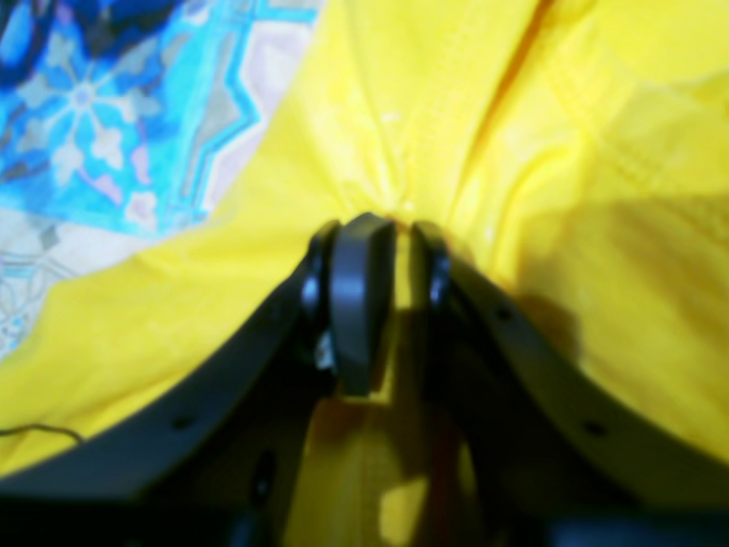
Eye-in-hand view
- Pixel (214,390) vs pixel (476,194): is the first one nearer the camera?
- Yes.
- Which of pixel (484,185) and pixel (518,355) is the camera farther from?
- The more distant is pixel (484,185).
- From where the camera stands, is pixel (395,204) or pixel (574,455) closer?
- The nearer one is pixel (574,455).
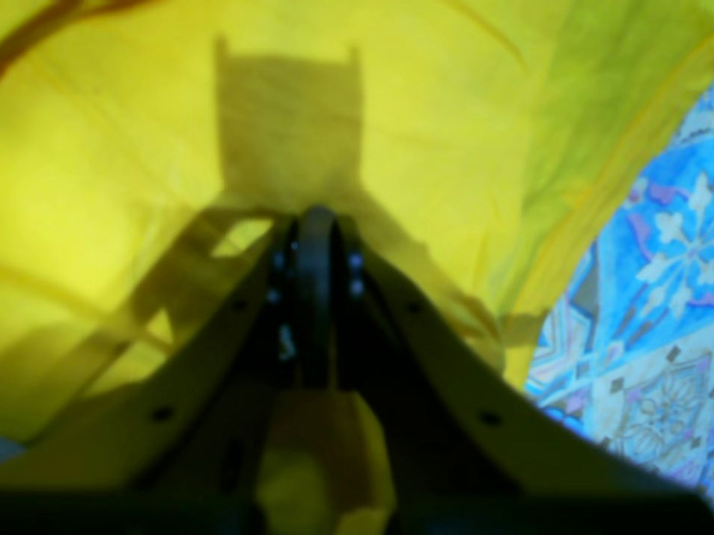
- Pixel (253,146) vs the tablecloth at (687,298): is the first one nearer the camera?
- Yes.
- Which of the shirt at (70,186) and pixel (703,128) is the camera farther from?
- The more distant is pixel (703,128).
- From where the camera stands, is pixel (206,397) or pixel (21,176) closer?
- The nearer one is pixel (206,397).
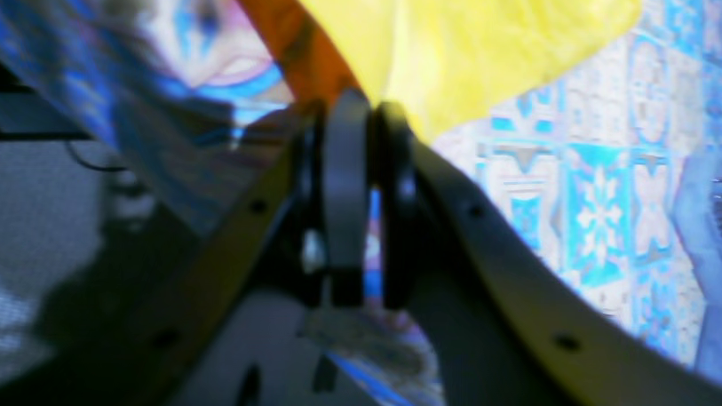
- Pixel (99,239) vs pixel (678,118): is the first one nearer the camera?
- No.
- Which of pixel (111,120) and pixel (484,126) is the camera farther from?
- The more distant is pixel (484,126).
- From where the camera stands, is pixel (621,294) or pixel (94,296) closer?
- The nearer one is pixel (621,294).
